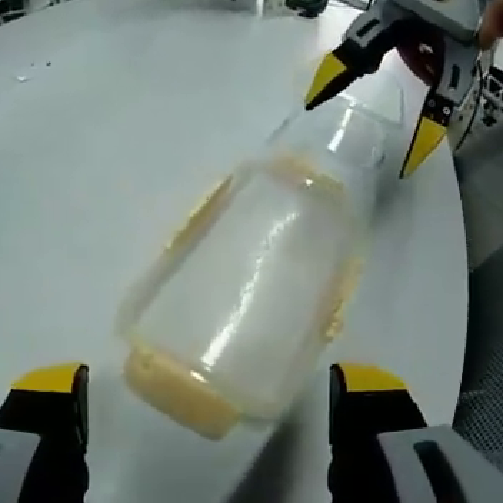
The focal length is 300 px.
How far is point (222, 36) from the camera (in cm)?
47.7
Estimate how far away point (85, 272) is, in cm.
17.3
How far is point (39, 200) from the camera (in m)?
0.202
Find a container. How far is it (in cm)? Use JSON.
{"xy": [226, 326], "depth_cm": 16.3}
